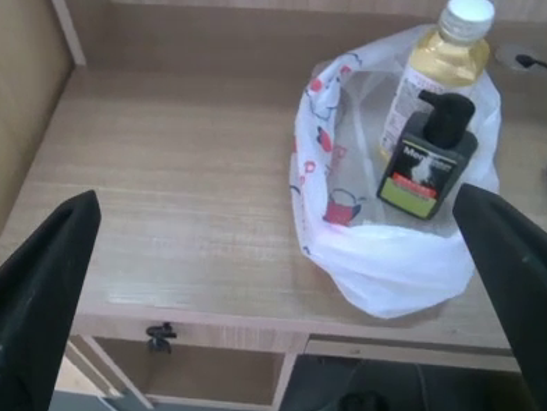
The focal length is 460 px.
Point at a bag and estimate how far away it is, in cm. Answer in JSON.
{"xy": [394, 258], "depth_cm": 35.9}
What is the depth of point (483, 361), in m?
0.512
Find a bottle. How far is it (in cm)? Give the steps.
Position in the image: (434, 149)
Opposite edges: (399, 137), (465, 168)
Apparent size = √((465 - 399)² + (168 - 137)²) = 73 px
Actual size ≈ 6.2 cm
Distance = focal length · actual size / apparent size = 460 · 6.2 / 73 = 39.1 cm
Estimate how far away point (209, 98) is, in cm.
56.9
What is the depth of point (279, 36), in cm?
63.5
